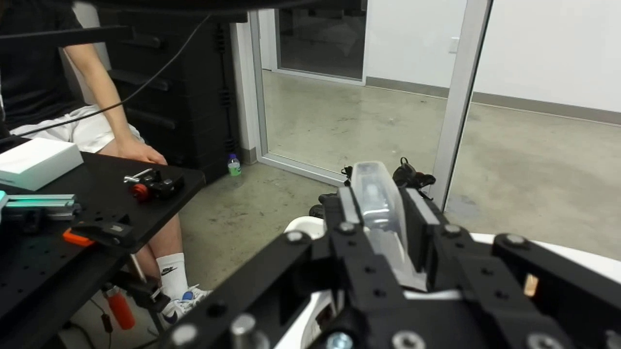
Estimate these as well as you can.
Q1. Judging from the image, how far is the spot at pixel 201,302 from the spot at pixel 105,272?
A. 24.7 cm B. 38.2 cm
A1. B

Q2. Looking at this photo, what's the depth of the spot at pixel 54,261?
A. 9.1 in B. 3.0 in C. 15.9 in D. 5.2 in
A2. C

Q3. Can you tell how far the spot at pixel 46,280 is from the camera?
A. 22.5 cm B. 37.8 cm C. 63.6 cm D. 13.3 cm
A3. B

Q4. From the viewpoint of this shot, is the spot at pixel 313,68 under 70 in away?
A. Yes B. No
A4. B

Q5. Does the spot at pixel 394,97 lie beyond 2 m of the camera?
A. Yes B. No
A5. A

